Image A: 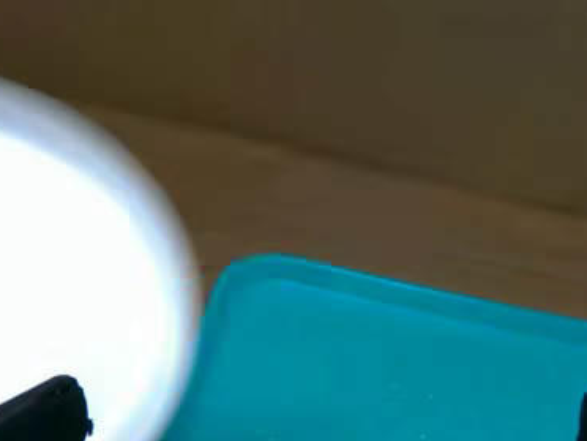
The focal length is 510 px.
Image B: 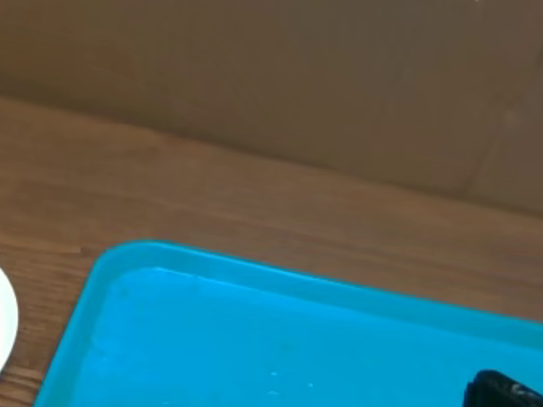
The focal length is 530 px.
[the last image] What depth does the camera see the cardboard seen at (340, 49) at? 574 millimeters
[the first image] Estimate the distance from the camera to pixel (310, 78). 583 millimeters
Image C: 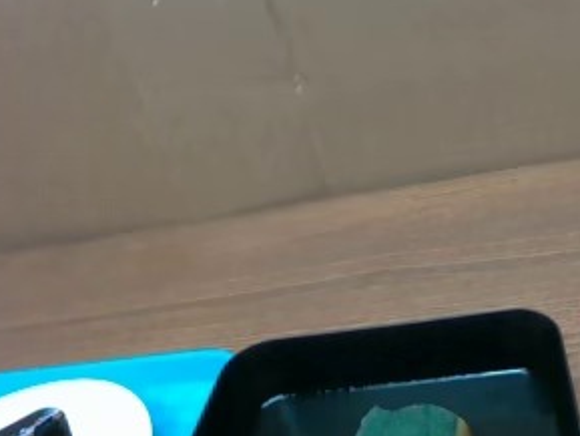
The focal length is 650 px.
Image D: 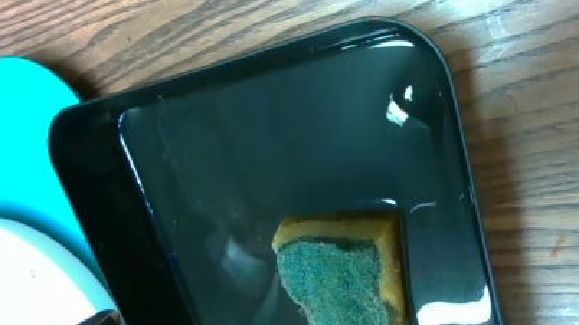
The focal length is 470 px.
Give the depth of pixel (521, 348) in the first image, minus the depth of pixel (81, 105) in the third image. -295 millimeters
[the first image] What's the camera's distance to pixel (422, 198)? 569 millimeters
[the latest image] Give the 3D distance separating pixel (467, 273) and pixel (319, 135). 91 millimeters
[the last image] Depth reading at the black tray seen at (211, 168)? 241 millimeters
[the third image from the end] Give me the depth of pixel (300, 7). 549 millimeters
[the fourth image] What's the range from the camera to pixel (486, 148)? 183 millimeters
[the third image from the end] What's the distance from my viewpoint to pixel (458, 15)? 562 millimeters
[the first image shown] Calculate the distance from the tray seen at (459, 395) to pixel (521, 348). 83 millimeters
